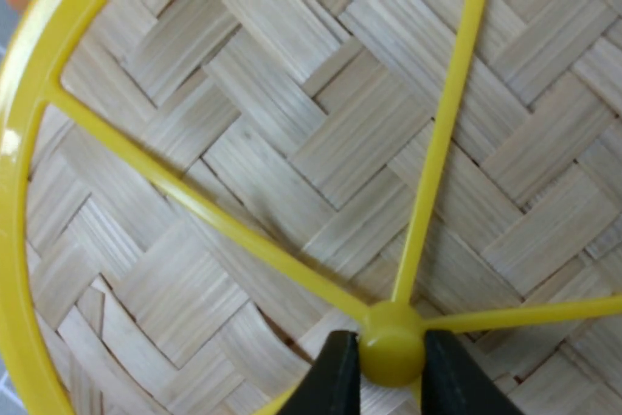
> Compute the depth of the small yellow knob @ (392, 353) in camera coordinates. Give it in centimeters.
Estimated at 10.7 cm.
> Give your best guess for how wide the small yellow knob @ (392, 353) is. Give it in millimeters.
Roughly 13 mm.
